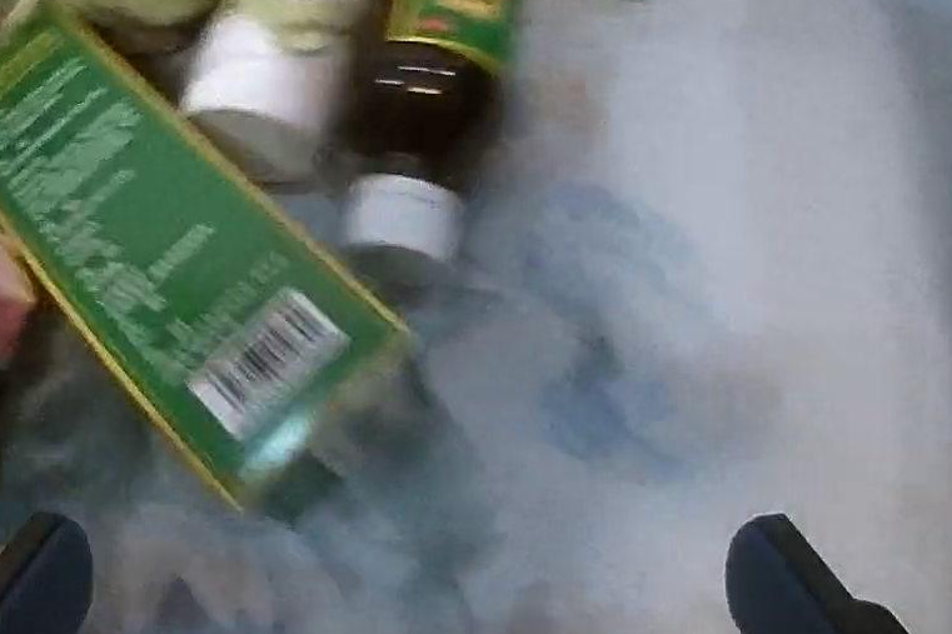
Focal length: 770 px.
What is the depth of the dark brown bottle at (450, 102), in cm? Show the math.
Physical span ≈ 3.9 cm
Opposite edges: (361, 79), (499, 115)
Span in the image = √((499 - 361)² + (115 - 79)²) = 143 px
Depth = focal length · physical span / span in the image = 770 · 3.9 / 143 = 21.0 cm
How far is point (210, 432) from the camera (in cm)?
15.3
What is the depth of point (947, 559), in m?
0.176
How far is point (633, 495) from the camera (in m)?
0.194
